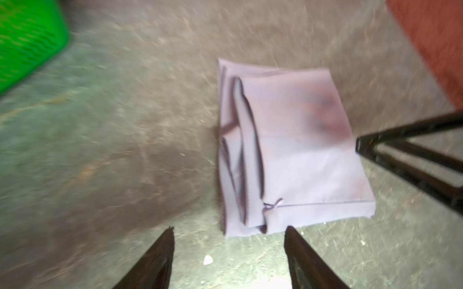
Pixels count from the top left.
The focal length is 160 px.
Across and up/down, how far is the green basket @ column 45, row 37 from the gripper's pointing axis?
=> Left: 0.221 metres, up: 0.106 metres.
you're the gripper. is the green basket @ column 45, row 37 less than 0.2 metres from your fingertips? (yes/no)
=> No.
